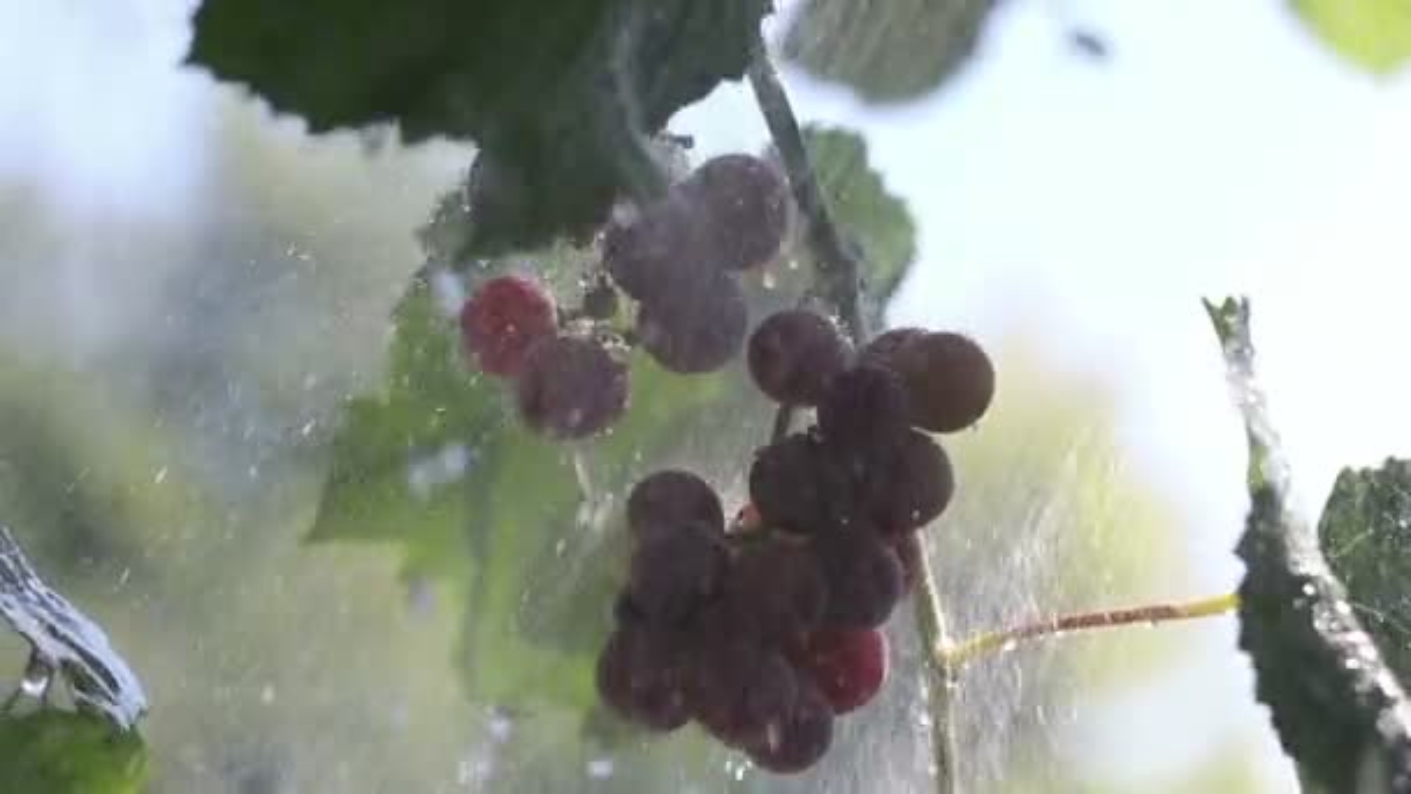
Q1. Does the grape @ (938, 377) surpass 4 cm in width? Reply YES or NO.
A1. NO

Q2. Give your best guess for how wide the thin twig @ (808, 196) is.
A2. roughly 0.5 cm

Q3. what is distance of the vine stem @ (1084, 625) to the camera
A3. It's about 47.9 cm away.

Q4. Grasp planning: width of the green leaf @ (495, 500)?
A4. 8.0 cm, roughly.

